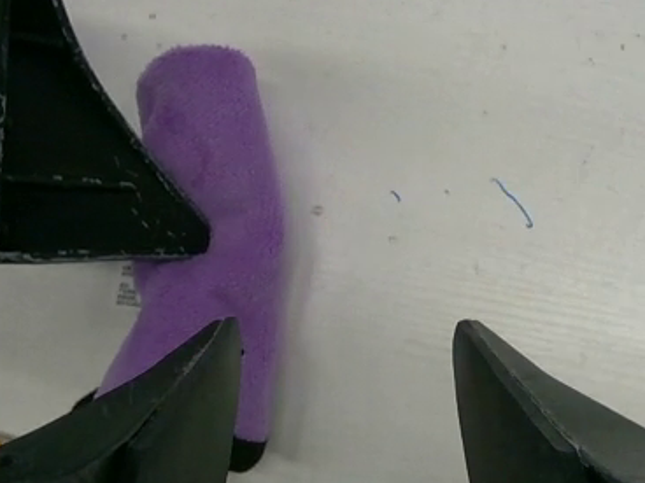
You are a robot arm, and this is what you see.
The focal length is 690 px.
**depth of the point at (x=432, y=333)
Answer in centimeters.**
24.9 centimeters

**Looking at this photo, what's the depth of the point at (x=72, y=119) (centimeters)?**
20.7 centimeters

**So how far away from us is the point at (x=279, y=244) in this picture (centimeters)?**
25.0 centimeters

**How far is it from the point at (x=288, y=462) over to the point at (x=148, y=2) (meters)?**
0.210 meters

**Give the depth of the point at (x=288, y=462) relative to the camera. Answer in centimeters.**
24.5 centimeters

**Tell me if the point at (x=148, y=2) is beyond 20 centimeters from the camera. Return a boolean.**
true

